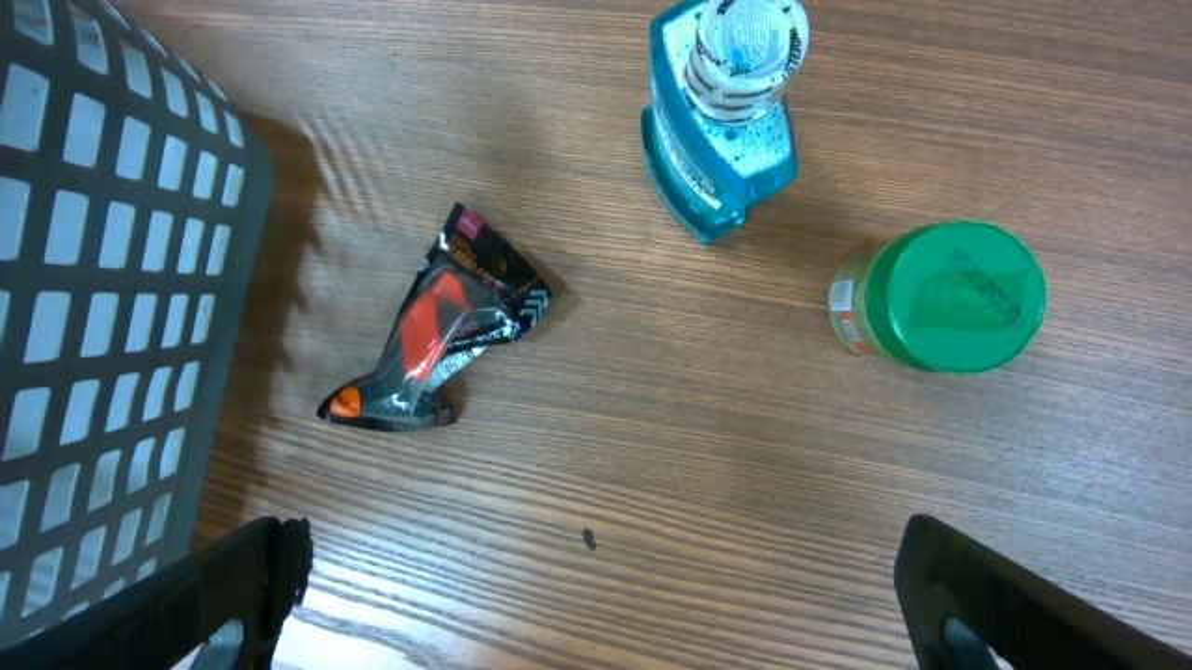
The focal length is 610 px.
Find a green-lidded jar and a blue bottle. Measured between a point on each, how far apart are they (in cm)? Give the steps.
Green-lidded jar: pixel (937, 296), depth ~ 25.2 cm
Blue bottle: pixel (727, 43), depth ~ 16.7 cm
Difference across the image ~ 12.5 cm
Depth difference = 25.2 - 16.7 = 8.5 cm
Distance = sqrt(difference across the image**2 + depth difference**2) = sqrt(12.5**2 + 8.5**2) = 15.1 cm
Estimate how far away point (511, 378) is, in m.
0.350
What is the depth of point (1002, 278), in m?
0.249
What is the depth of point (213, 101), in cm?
28.8
